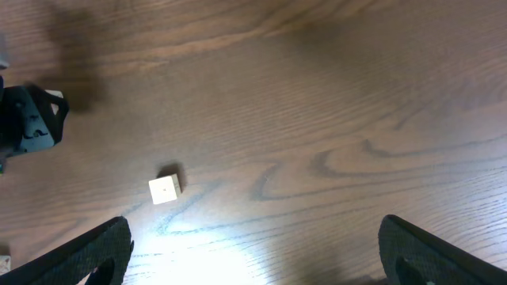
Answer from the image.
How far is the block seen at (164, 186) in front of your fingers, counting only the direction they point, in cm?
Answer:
20cm.
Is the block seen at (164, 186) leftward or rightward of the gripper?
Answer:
Left.
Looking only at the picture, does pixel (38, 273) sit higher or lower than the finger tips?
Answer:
Lower.
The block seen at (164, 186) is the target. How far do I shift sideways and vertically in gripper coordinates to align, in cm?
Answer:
Left by 11cm, down by 12cm.
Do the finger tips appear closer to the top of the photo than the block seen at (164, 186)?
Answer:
No.
